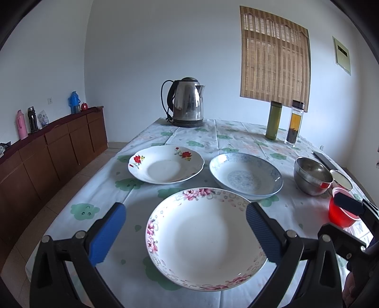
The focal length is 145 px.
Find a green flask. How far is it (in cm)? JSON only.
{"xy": [273, 121], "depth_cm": 57.0}
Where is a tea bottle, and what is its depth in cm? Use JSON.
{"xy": [295, 126], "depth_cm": 51.3}
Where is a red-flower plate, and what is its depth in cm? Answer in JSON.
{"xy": [166, 165], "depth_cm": 37.1}
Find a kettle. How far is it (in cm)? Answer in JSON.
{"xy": [188, 103], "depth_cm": 66.3}
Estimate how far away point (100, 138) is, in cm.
216.7
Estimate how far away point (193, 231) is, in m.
0.201
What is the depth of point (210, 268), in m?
0.146
